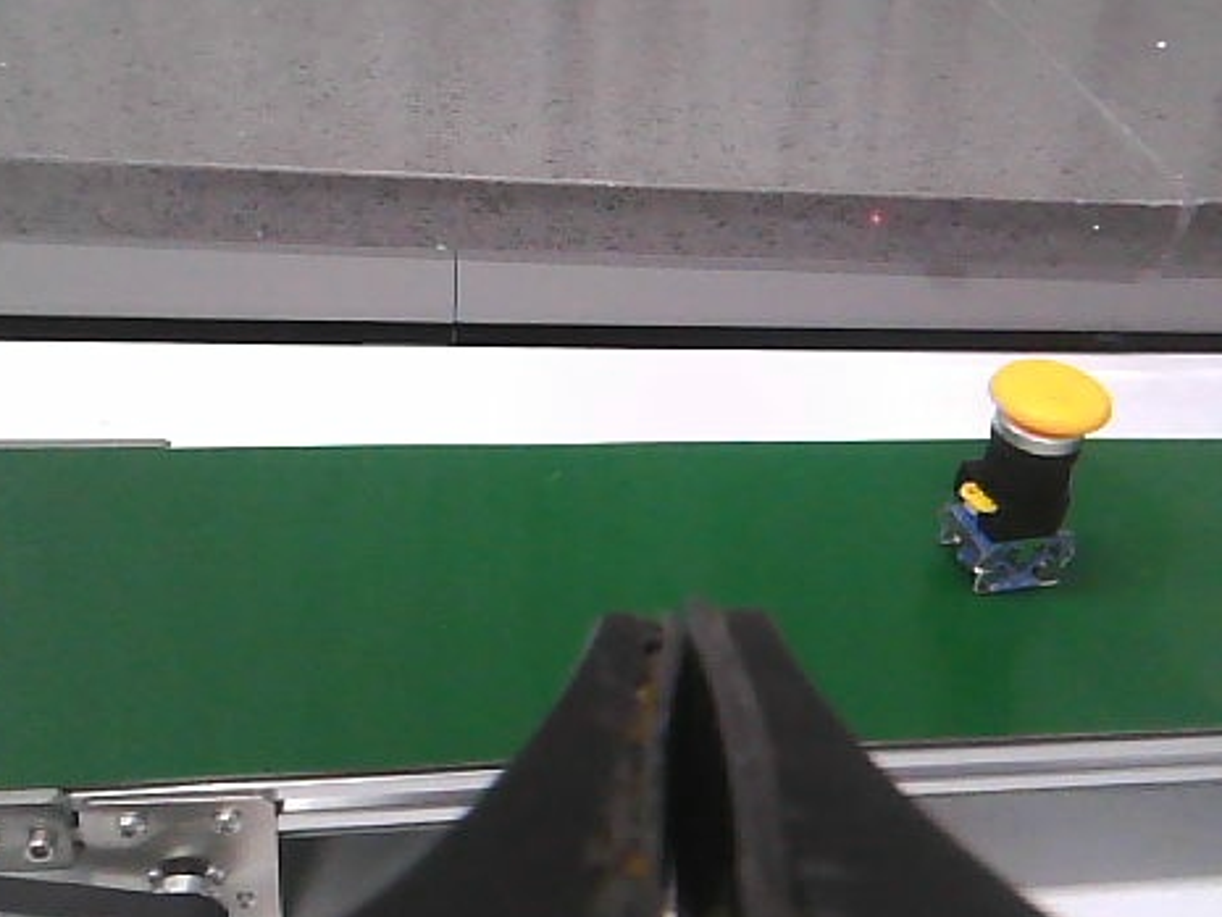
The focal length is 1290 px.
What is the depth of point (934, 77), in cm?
77.8
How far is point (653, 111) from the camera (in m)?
0.694
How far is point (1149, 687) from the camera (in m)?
0.402
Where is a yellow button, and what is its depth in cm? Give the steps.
Pixel: (1041, 395)
Edges: (994, 399), (1110, 399)
Size in the image = 1110 - 994 = 116 px
Real size ≈ 3.7 cm
Distance = focal length · real size / size in the image = 1290 · 3.7 / 116 = 41.1 cm
